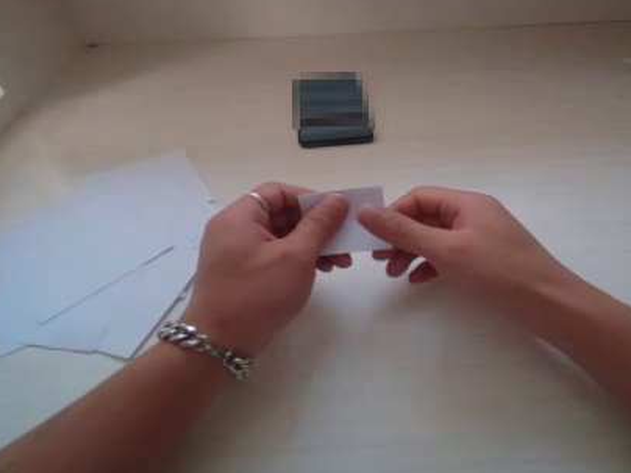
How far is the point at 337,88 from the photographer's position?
0.507m

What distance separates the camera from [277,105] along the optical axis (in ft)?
1.645

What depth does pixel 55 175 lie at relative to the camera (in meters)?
0.446

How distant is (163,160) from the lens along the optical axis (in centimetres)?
45.2

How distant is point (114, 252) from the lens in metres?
0.381

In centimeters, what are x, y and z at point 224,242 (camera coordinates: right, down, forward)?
(-4.7, 0.1, 26.9)

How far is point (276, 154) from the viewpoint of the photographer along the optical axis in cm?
44.8

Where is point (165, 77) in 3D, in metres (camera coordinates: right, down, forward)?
(-0.183, -0.258, 0.567)

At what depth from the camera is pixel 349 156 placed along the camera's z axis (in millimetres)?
438

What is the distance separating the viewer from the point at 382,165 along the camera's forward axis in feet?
1.406

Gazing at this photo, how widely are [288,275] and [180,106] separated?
35.6cm

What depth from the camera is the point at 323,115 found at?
1.567 feet

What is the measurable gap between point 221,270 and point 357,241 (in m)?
0.082

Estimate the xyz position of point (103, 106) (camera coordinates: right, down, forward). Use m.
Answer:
(-0.232, -0.192, 0.527)
